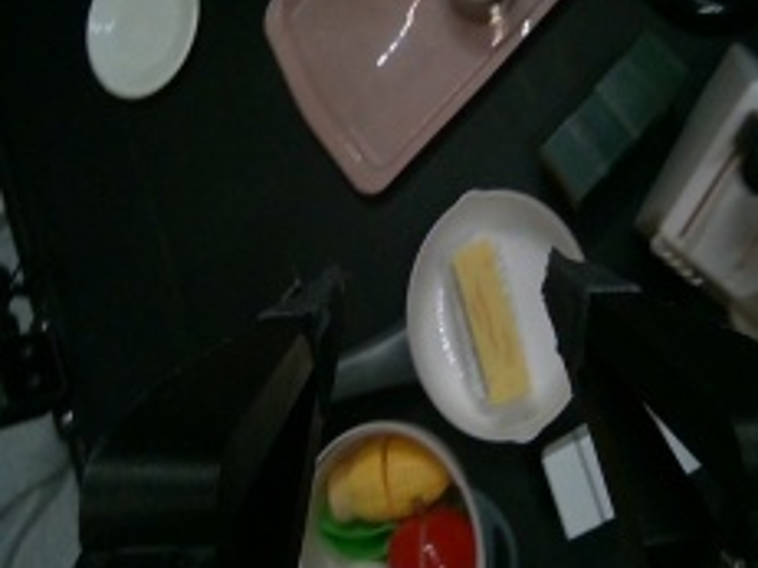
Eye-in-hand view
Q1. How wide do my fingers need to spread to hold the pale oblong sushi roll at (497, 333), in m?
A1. Approximately 0.026 m.

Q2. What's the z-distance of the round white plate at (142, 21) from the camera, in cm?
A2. Approximately 44.2 cm.

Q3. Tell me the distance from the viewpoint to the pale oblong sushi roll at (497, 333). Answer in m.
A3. Approximately 0.321 m.

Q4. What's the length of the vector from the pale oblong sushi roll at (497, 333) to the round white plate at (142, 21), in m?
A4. Approximately 0.362 m.

